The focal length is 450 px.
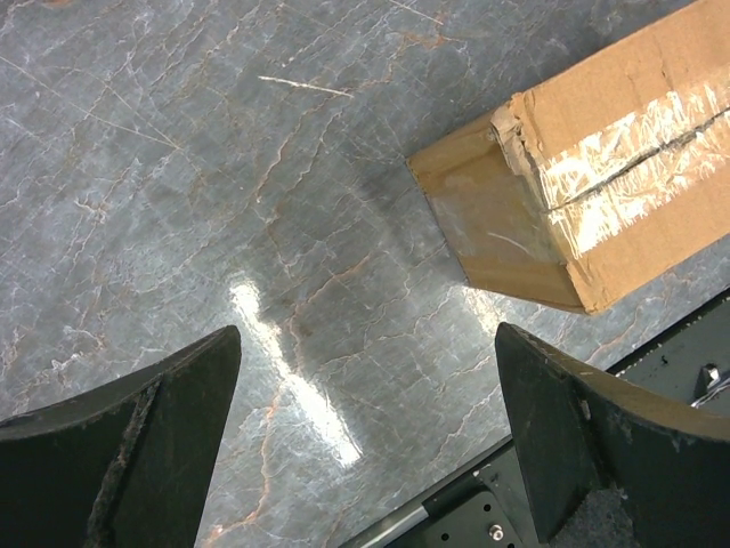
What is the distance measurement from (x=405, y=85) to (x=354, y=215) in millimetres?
105

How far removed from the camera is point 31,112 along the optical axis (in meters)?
0.296

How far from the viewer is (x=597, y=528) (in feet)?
0.271

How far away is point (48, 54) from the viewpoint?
295 millimetres

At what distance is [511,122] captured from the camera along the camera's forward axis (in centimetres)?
19.9

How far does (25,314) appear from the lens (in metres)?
0.302

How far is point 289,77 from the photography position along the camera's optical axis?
0.320 meters

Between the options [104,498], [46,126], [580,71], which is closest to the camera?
[104,498]

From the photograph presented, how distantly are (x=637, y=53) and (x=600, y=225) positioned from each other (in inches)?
3.32

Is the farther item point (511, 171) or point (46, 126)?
point (46, 126)

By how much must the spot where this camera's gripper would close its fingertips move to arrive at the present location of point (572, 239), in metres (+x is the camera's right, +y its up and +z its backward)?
(0.097, 0.036, -0.063)

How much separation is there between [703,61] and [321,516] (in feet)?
1.228

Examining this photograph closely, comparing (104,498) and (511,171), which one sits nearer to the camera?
(104,498)

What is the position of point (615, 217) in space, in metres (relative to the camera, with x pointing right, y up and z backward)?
(0.118, 0.028, -0.215)

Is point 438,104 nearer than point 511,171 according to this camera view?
No

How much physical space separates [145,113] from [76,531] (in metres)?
0.302

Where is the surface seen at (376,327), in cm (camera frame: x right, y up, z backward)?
(0.4, -3.9, -34.0)

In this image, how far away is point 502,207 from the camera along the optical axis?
242 millimetres

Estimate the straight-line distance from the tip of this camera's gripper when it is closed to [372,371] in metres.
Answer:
0.199

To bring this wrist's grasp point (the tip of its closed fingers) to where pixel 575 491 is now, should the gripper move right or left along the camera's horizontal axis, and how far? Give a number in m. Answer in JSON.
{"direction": "right", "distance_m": 0.044}

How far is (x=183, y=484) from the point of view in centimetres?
10.5

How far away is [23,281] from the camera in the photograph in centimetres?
30.1

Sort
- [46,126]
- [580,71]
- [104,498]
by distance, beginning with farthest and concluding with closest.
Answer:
1. [46,126]
2. [580,71]
3. [104,498]

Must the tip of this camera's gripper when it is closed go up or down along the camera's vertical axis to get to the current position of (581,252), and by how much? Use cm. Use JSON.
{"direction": "up", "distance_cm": 3.0}

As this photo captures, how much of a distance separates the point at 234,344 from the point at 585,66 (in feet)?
0.653

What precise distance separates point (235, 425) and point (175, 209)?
6.36 inches

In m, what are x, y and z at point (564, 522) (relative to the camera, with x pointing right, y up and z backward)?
(0.042, -0.054, -0.097)
